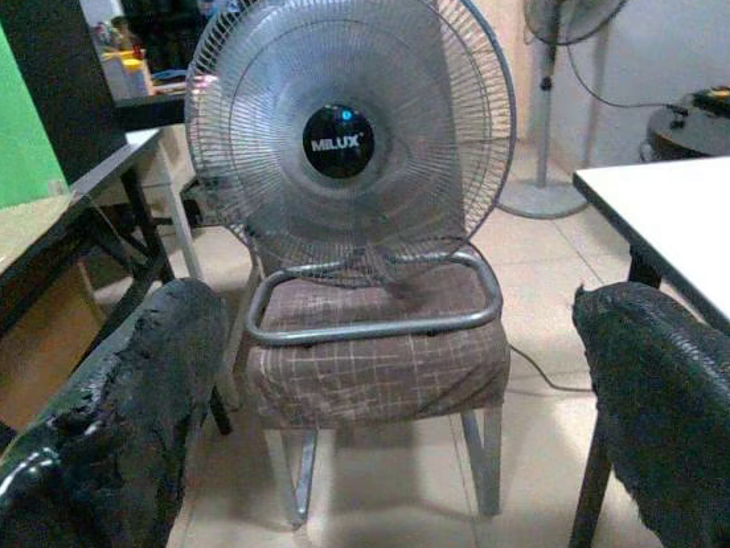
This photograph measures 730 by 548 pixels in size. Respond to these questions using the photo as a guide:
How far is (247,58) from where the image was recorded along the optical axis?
65.1 centimetres

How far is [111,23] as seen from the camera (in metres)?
0.99

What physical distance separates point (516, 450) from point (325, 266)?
0.54 metres

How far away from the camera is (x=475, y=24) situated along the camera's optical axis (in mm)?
607

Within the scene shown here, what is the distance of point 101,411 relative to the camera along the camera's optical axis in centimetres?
6.2

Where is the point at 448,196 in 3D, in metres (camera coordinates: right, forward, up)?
(0.111, 0.707, 0.102)

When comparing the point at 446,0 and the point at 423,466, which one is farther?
the point at 423,466

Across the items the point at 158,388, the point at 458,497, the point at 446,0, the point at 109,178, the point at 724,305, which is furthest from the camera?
the point at 458,497

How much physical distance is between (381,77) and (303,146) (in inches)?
4.87

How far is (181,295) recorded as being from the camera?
8.9 centimetres

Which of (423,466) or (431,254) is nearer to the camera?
(431,254)

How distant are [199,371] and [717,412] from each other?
72mm

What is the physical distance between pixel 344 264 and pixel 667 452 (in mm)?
724

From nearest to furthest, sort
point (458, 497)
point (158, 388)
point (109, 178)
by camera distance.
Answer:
point (158, 388)
point (109, 178)
point (458, 497)

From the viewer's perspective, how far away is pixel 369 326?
0.77m

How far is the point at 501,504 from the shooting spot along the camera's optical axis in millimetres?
935

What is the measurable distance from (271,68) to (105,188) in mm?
272

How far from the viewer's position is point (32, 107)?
0.57 metres

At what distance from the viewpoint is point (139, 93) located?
98.4 cm

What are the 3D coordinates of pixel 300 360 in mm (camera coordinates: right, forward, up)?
(-90, 761, -122)

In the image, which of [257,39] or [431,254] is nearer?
[257,39]

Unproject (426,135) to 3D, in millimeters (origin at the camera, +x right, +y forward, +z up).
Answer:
(76, 657, 170)

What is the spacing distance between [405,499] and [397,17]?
0.78m
